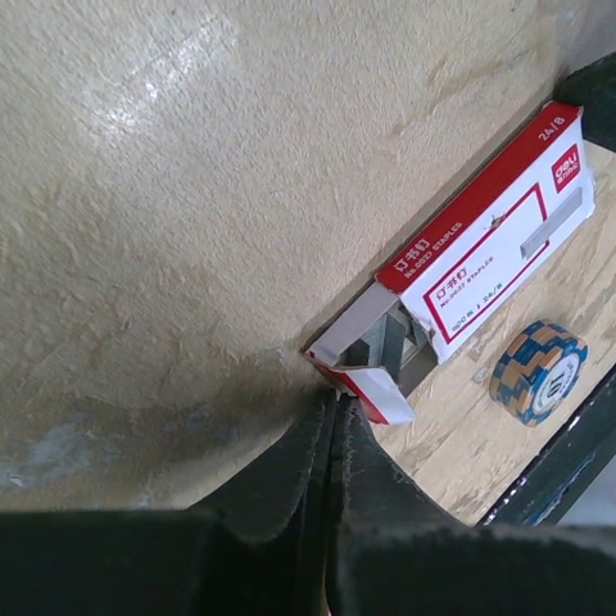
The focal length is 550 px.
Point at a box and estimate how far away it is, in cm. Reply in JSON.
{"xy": [511, 217], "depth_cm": 14.3}
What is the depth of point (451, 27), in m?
0.11
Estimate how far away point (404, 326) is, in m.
0.14
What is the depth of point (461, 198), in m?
0.14
